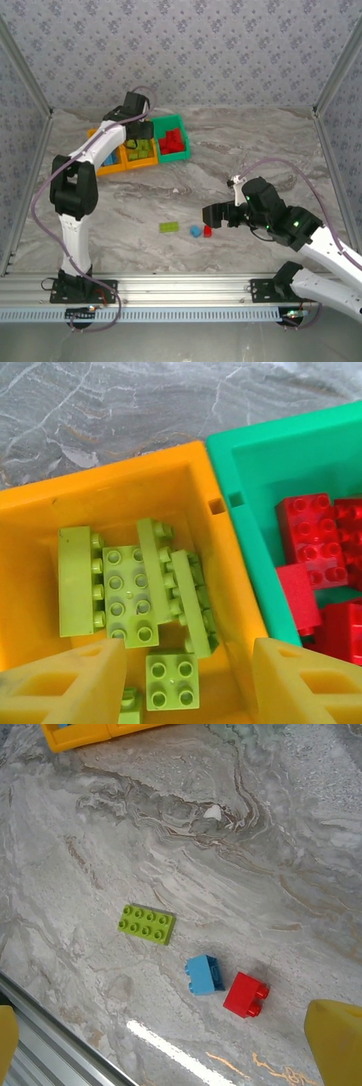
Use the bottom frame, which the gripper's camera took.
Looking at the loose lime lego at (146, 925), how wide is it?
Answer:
0.033 m.
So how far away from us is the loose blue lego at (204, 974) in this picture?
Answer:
0.253 m.
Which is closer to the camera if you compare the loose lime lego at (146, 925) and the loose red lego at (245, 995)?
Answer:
The loose red lego.
